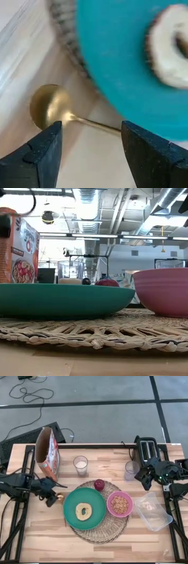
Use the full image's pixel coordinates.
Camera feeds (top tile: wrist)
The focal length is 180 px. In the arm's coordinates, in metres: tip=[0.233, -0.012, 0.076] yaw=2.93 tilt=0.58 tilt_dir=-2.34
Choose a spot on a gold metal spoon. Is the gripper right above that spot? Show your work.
Gold metal spoon: at (51, 106)
Going straight down, the gripper lands at: (61, 126)
Offset right in the picture ≈ -0.015 m
Offset up in the picture ≈ 0.018 m
Picture right, in the arm's axes = (cos(yaw), sin(yaw)) = (cos(2.93), sin(2.93)) = (-0.978, 0.210)
Picture up, in the arm's axes = (-sin(yaw), cos(yaw)) = (-0.210, -0.978)
Move = offset right × picture right + offset up × picture up = -0.015 × (-0.978, 0.210) + 0.018 × (-0.210, -0.978) = (0.011, -0.021) m
Target = tip + move = (0.233, -0.012) + (0.011, -0.021) = (0.244, -0.033) m
Distance to move = √(0.011² + (-0.021)²) = 0.024 m
Lined up (within 0.02 m)? 0.024 ≥ 0.02, so no
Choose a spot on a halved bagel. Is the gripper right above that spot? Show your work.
Halved bagel: at (179, 45)
Going straight down, the gripper lands at: (61, 126)
Offset right in the picture ≈ 0.136 m
Offset up in the picture ≈ 0.095 m
Picture right, in the arm's axes = (cos(yaw), sin(yaw)) = (cos(2.93), sin(2.93)) = (-0.978, 0.210)
Picture up, in the arm's axes = (-sin(yaw), cos(yaw)) = (-0.210, -0.978)
Move = offset right × picture right + offset up × picture up = 0.136 × (-0.978, 0.210) + 0.095 × (-0.210, -0.978) = (-0.153, -0.064) m
Target = tip + move = (0.233, -0.012) + (-0.153, -0.064) = (0.080, -0.076) m
Distance to move = √((-0.153)² + (-0.064)²) = 0.166 m
Lined up (within 0.02 m)? 0.166 ≥ 0.02, so no
